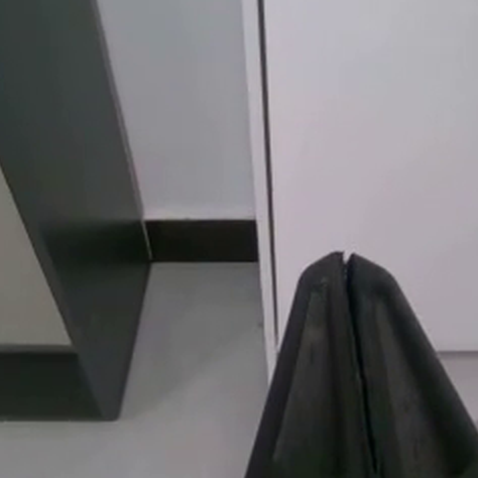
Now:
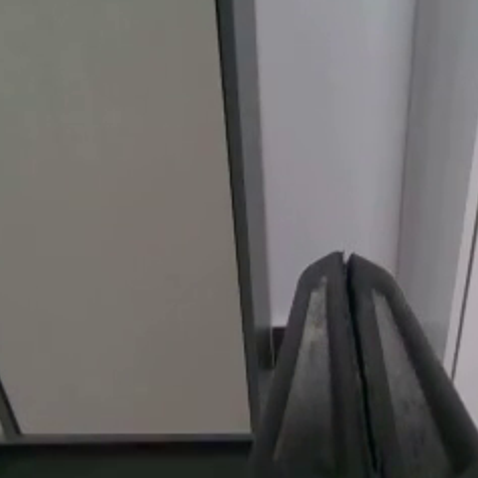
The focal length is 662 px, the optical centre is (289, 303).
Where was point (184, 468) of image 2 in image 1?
[25, 375]
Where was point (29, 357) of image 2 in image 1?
out of view
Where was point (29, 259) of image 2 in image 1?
out of view
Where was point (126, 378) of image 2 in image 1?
out of view
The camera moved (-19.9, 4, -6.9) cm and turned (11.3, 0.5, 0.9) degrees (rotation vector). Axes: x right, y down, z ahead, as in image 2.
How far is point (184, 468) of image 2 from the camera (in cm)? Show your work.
In image 1: (25, 375)
Lens distortion: small
Corrected for the turn = (25, 375) rotated by (-11.3, -0.5, -0.9) degrees = (9, 517)
Parallax in x = 9 - 184 = -175 px
Pixels from centre = 9 - 289 = -280 px
Depth = (focal length × move right - pixels from centre × move ahead) / parallax = (662 × (-19.9) - (-280) × (-6.9)) / (-175) = (-13173.8 - 1932) / (-175) = -15105.8 / (-175) = 86.3 cm
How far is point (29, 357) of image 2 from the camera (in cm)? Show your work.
In image 1: out of view, so can't triangulate
Estimated depth ≈ 68.4 cm
